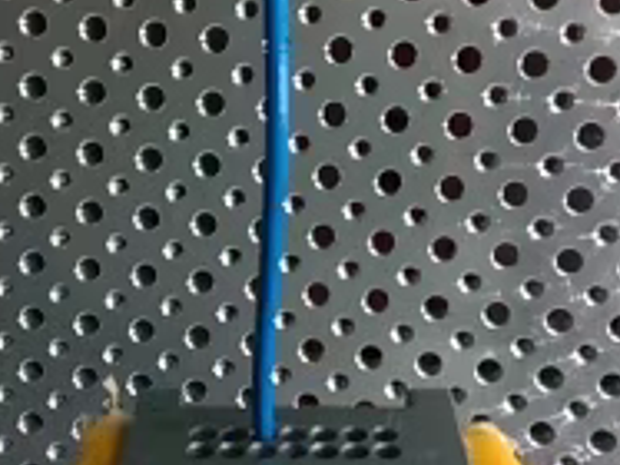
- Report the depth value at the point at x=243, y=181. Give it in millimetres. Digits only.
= 332
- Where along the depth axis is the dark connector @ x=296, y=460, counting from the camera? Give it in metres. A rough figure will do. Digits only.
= 0.11
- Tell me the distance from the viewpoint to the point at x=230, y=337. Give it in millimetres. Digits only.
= 342
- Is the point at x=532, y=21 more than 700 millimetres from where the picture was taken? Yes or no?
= no
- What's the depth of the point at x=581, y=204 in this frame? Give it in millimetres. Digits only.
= 324
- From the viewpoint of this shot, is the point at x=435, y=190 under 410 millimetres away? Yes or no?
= yes
